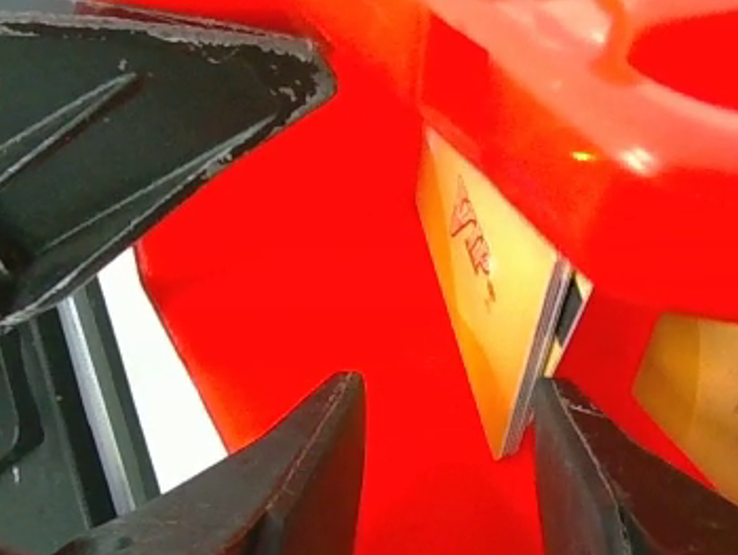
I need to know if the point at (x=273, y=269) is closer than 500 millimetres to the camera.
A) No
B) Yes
B) Yes
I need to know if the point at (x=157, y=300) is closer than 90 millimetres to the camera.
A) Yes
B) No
B) No
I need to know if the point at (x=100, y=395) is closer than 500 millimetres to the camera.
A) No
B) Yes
B) Yes
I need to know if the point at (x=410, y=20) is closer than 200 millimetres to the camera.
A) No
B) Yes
B) Yes
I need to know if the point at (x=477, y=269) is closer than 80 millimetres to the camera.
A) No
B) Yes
A) No
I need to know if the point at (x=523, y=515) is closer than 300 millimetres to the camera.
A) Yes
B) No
A) Yes
